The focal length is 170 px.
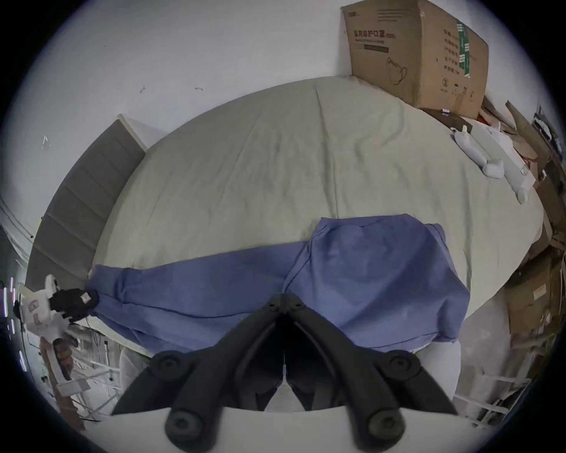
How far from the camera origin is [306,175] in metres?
0.30

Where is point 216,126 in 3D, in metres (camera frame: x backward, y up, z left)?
(-0.570, 0.411, 0.270)

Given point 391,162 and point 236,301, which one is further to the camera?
point 391,162

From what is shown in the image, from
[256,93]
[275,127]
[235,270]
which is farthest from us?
[256,93]

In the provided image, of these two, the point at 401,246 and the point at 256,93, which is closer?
the point at 401,246

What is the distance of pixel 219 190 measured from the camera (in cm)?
33.8

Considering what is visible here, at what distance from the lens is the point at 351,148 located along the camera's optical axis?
0.31m

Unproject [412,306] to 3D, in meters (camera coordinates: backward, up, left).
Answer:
(-0.142, -0.093, -0.152)

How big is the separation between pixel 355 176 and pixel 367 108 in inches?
13.54

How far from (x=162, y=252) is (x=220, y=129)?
47.7 centimetres

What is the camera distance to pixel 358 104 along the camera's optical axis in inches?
16.54

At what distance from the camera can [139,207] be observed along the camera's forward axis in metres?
0.43

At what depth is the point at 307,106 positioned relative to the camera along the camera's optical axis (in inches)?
18.46

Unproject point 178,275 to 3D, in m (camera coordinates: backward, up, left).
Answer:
(-0.252, -0.086, 0.186)

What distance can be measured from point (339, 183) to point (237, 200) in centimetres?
18.9

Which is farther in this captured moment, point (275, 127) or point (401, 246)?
point (275, 127)

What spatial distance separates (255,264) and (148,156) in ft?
3.45

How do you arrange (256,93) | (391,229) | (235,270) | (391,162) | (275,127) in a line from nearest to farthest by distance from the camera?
(391,229) → (235,270) → (391,162) → (275,127) → (256,93)

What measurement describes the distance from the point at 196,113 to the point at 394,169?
1118 mm

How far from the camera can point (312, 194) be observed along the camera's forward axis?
0.895ft

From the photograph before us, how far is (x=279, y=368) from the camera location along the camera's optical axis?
0.07 metres

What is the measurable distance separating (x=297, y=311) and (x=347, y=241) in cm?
14.8

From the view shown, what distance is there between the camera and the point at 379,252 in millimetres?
188
